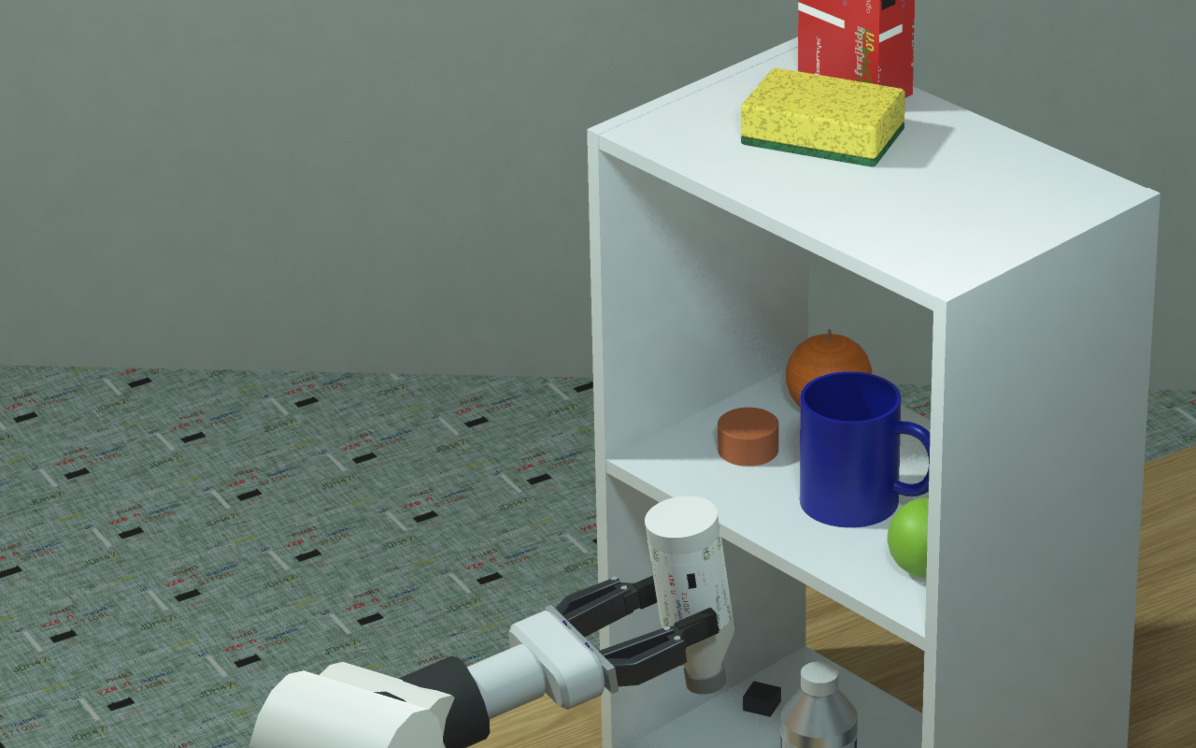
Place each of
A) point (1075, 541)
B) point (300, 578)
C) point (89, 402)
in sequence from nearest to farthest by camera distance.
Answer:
point (1075, 541) → point (300, 578) → point (89, 402)

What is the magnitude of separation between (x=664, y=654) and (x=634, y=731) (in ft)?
1.705

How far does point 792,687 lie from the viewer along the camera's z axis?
3.335 meters

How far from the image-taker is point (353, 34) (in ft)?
17.117

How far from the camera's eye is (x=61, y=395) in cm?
545.1

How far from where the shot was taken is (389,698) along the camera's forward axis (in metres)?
2.381

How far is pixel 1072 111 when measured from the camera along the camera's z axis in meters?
5.196

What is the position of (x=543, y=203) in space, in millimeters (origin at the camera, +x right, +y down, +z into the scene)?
(-74, -232, 5327)

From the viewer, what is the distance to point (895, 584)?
9.672ft

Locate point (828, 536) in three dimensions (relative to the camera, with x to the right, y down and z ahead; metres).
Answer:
(0.177, 0.125, 3.007)

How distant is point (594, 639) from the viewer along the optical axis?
4.911 m

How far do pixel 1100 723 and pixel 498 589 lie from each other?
200.5cm

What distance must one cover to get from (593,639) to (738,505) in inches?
74.07

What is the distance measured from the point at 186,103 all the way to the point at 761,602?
2.161 metres

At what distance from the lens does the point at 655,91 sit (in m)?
5.227

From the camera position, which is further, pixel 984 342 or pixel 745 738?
pixel 745 738
